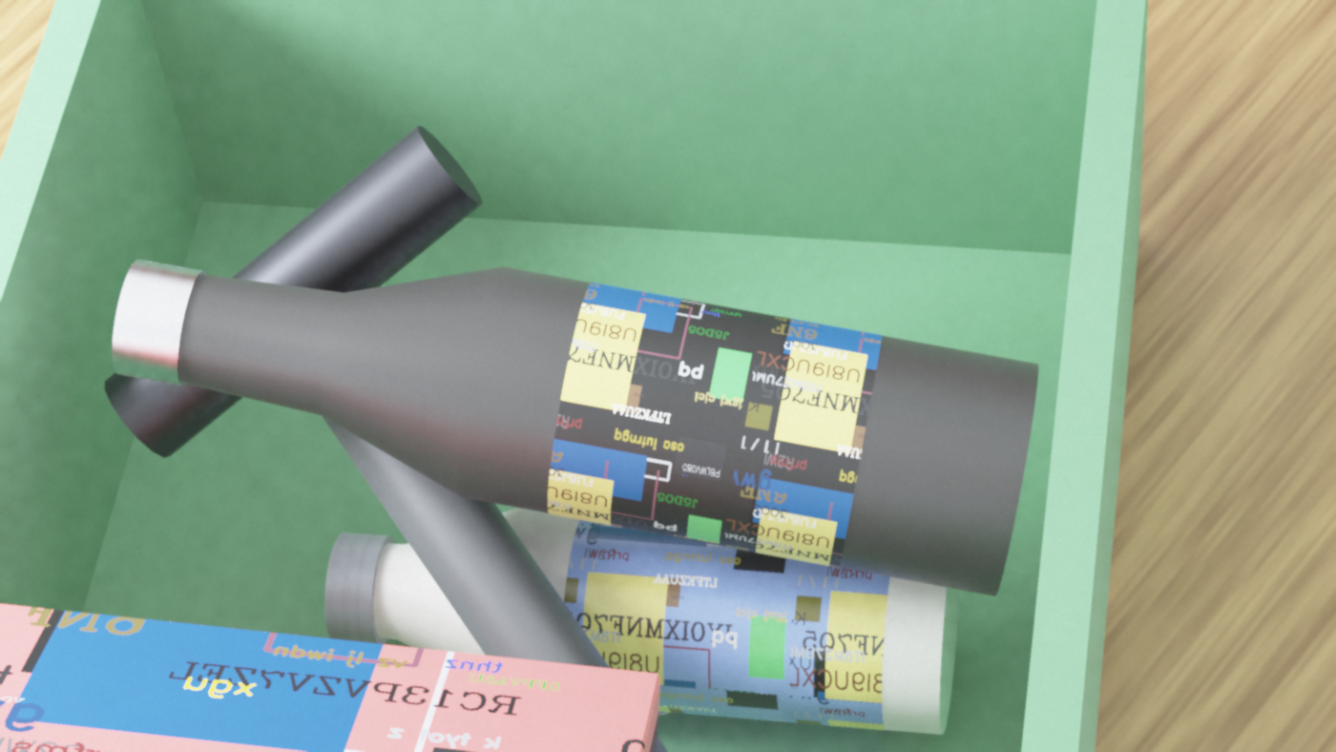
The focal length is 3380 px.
Between point (530, 260) and the bottle at (693, 622), the lens is nearest to the bottle at (693, 622).
From the viewpoint of this photo, point (178, 220) is 102.5 centimeters away.
Between point (771, 116) and the bottle at (693, 622), the distance is 16.9 centimeters.
Measured from the camera, point (76, 154) is 93.0 centimeters away.
The camera sees point (771, 116) at a depth of 97.5 centimeters.
Point (1108, 649) sits 92.8 centimeters from the camera.
The estimated depth of point (1194, 163) from the camera is 102.8 centimeters.
